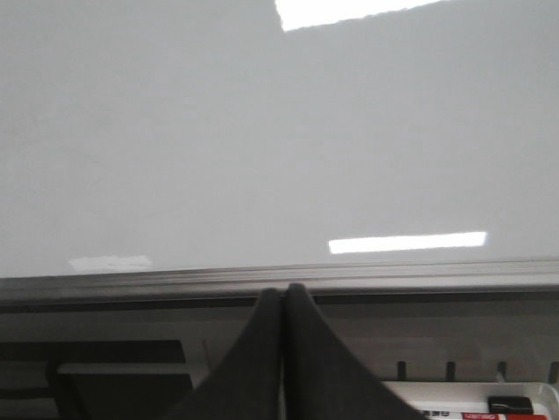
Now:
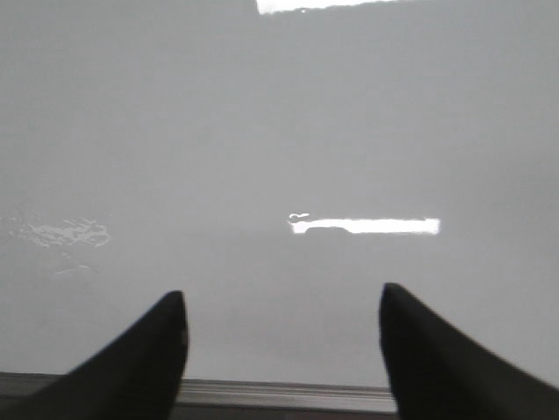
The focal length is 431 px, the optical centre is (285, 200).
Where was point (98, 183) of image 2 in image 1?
[109, 80]
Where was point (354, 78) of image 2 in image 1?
out of view
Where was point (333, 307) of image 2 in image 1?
[358, 180]
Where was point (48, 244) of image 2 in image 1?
[62, 146]
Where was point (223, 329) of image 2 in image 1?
[240, 215]
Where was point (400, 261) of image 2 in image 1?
[431, 123]
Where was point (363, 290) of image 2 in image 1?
[391, 158]
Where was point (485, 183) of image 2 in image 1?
[520, 29]
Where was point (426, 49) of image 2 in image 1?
out of view
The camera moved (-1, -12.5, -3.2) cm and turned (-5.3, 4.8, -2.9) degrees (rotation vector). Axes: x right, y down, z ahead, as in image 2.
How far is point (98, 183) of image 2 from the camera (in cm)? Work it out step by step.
In image 1: (109, 80)
Lens distortion: small
Corrected for the turn = (109, 80) rotated by (5.3, -4.8, 2.9) degrees = (67, 20)
Parallax in y = 20 - 183 = -163 px
Pixels from centre = 20 - 200 = -180 px
Depth = (focal length · move down - pixels from centre · move ahead) / parallax = (431 · (-12.5) - (-180) · (-3.2)) / (-163) = (-5387.5 - 576) / (-163) = -5963.5 / (-163) = 36.6 cm
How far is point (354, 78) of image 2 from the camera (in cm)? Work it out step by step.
In image 1: out of view, so can't triangulate
Depth ≈ 34.7 cm
